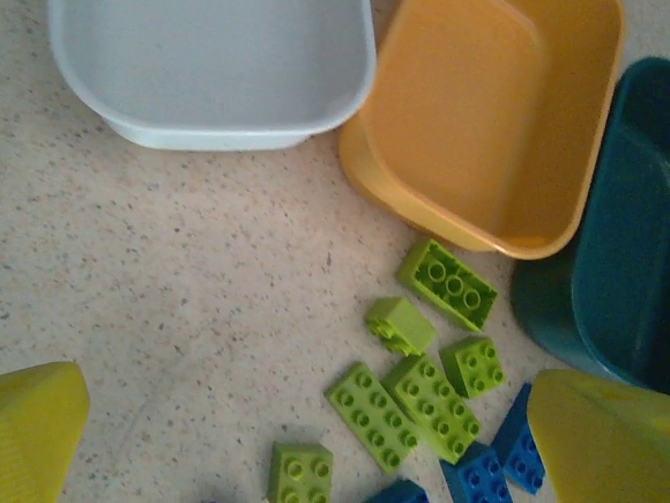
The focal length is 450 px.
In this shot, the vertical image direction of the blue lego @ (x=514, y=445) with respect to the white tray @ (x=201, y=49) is down.
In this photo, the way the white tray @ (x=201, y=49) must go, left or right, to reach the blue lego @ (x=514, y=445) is right.
